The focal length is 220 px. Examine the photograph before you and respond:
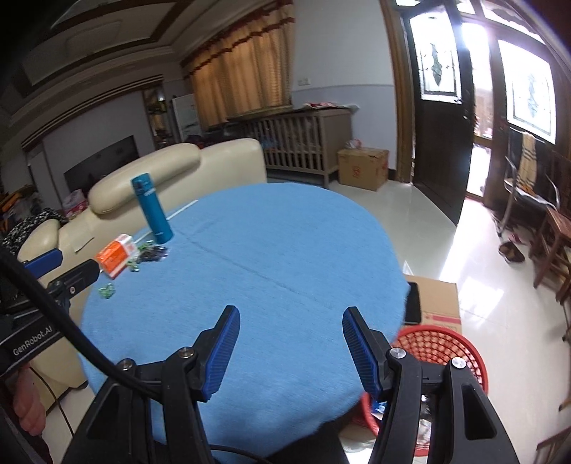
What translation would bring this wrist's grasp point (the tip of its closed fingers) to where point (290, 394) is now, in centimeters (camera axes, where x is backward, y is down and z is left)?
(-11.2, 14.9, -0.1)

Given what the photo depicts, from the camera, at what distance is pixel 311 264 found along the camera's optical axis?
43.8 centimetres

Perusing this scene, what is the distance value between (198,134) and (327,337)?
4.749m

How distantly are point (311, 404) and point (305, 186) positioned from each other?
694 millimetres

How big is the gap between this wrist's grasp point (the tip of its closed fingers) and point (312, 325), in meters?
0.215

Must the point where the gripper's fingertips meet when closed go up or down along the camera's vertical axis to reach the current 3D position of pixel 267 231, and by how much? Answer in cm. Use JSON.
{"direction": "up", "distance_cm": 8.9}

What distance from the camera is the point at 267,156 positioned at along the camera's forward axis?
8.123ft

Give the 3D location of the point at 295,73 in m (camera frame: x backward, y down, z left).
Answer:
(-2.160, -2.320, -0.081)

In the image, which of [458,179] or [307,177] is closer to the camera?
[458,179]

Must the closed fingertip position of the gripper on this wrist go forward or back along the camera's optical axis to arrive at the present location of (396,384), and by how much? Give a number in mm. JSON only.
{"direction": "back", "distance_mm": 70}

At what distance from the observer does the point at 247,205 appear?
710mm

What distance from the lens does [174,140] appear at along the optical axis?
3.762m

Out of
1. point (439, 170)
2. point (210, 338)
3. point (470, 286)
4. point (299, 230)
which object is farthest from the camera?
point (439, 170)

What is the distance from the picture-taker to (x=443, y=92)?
1.101m

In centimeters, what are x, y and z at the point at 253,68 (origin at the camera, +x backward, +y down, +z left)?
(-234.9, -268.2, 51.5)

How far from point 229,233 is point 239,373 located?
39.5cm

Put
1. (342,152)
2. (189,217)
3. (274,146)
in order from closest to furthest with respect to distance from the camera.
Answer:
(189,217) → (342,152) → (274,146)

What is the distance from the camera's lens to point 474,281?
992mm

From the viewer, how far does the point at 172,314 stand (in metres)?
0.373

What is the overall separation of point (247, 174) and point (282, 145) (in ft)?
4.667

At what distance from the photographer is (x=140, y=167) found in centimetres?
66.2

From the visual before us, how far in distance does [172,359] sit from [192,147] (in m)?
0.971

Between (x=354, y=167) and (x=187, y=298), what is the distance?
2.107m

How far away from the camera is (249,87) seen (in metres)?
2.615

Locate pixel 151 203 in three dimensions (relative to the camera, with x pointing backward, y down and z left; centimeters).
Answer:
(-53.2, -13.7, 39.7)

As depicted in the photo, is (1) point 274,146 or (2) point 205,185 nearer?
(2) point 205,185

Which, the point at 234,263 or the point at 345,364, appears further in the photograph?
the point at 234,263
